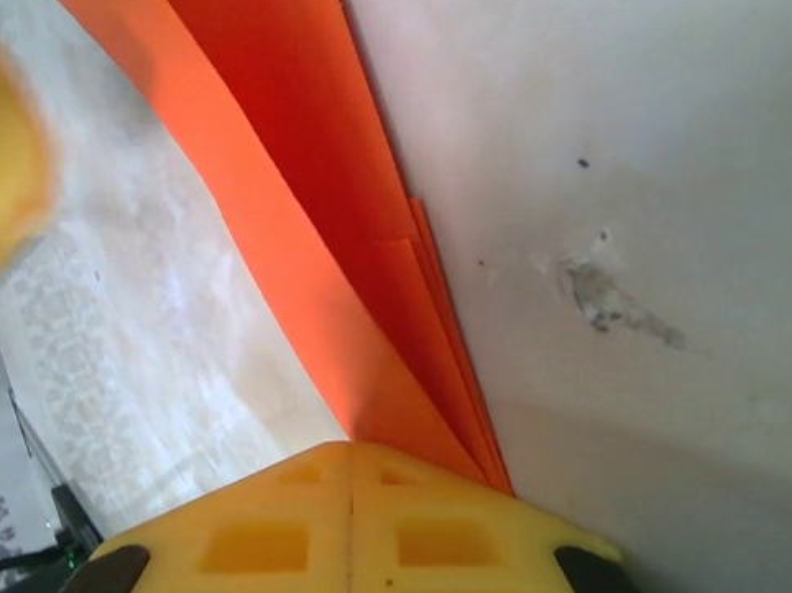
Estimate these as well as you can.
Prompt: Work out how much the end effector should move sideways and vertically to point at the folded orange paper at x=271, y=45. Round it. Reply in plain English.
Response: 0 inches to the left and 2 inches up.

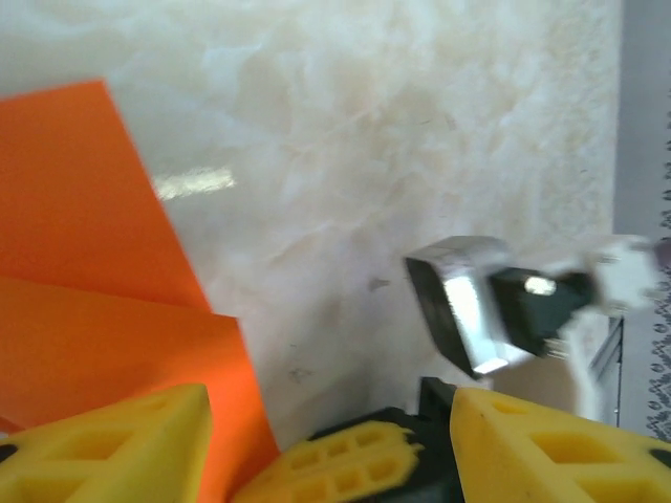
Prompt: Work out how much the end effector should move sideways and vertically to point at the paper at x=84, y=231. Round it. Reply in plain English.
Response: 2 inches to the left and 1 inch up.

